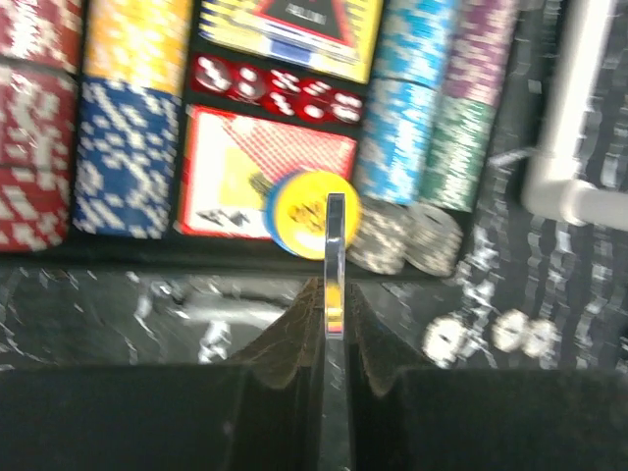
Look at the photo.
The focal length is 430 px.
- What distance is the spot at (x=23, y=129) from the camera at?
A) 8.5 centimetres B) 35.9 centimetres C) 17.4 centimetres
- C
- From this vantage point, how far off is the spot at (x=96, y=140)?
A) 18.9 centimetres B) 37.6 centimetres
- A
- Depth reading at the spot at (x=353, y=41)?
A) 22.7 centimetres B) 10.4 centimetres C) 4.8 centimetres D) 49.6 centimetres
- A
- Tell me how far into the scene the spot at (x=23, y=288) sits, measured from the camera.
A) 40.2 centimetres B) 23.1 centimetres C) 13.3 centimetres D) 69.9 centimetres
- B
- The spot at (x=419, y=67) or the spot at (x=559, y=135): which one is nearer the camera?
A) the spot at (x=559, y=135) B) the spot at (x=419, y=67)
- B
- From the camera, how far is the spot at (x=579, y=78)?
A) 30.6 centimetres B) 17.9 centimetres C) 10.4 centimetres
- A
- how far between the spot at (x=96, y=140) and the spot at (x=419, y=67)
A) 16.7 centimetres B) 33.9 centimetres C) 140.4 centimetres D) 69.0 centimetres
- A
